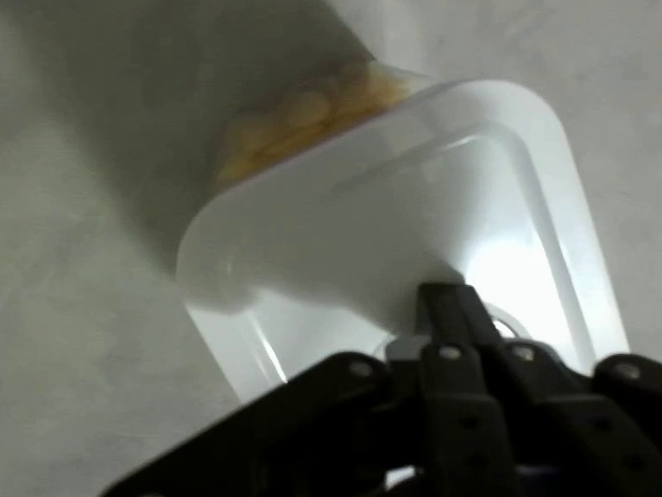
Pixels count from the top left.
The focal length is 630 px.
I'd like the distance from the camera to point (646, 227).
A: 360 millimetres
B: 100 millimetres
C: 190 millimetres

A

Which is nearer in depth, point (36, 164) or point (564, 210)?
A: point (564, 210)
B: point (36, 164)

A

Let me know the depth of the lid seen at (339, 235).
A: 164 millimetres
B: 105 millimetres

A

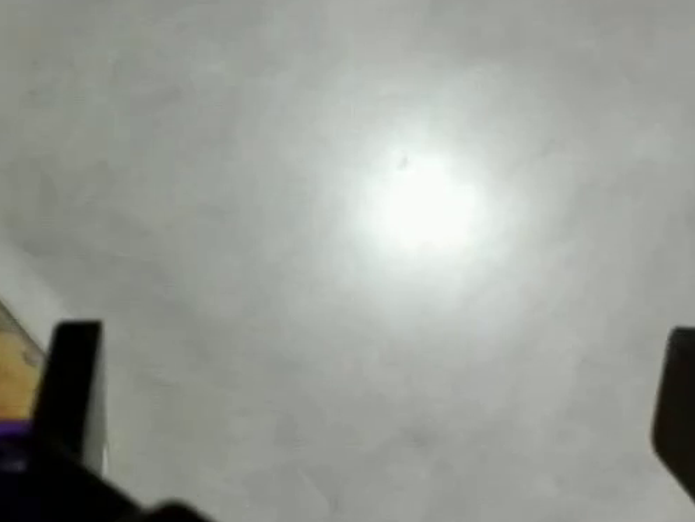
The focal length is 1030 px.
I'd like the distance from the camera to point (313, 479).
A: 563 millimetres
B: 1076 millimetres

A

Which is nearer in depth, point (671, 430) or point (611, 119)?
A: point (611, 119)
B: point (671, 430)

B

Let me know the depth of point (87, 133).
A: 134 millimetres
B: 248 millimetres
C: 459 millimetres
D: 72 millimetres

C

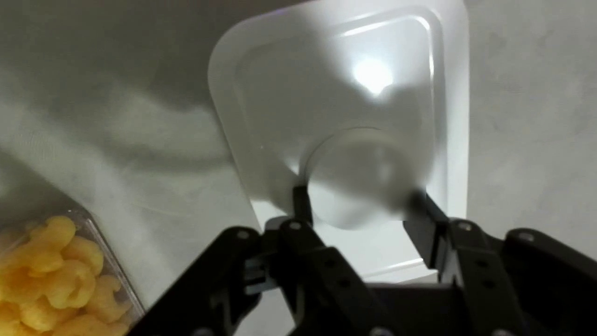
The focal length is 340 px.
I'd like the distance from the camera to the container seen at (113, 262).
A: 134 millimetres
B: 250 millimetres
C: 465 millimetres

B

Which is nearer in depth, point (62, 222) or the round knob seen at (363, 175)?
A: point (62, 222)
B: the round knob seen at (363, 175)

B

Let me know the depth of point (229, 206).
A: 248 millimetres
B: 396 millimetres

A

